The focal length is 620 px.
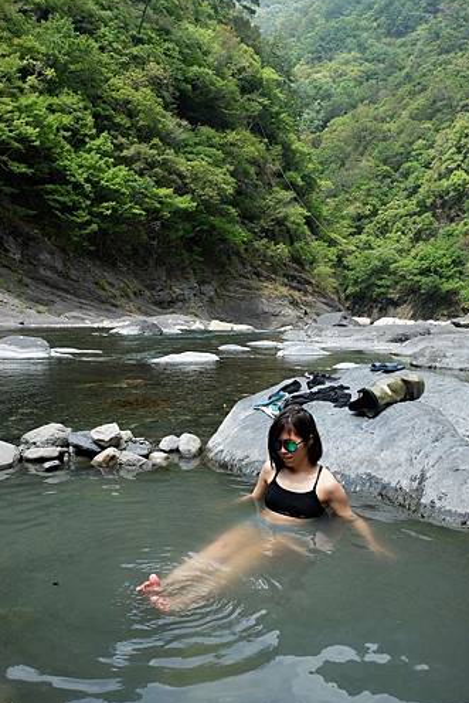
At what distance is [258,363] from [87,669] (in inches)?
450

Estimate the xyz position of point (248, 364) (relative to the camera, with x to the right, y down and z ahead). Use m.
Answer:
(0.31, 0.30, 13.48)

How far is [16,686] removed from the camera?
2.34 meters

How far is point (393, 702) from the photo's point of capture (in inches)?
89.4

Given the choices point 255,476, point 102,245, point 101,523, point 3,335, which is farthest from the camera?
point 102,245

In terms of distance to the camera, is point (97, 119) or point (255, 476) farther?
point (97, 119)

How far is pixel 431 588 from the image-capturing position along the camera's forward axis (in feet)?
10.8

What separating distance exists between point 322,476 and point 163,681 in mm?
2054

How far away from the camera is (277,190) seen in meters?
41.9

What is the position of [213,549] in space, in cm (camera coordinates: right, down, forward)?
(-13, 117, 365)

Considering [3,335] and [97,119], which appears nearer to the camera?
[3,335]

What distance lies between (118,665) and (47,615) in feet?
1.97

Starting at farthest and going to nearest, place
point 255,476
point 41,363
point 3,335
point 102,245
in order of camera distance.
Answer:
point 102,245
point 3,335
point 41,363
point 255,476

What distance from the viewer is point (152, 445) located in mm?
6524

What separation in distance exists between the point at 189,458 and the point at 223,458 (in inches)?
19.3

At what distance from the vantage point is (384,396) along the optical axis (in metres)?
5.89

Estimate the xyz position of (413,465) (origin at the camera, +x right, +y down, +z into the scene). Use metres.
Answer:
(1.44, 0.92, 4.93)

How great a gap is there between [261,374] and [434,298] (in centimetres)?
4273

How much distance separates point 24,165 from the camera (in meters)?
25.4

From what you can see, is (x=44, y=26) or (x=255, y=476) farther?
(x=44, y=26)

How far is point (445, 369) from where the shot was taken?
13.9 metres

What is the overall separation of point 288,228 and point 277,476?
38557 mm

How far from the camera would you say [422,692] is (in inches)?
91.7
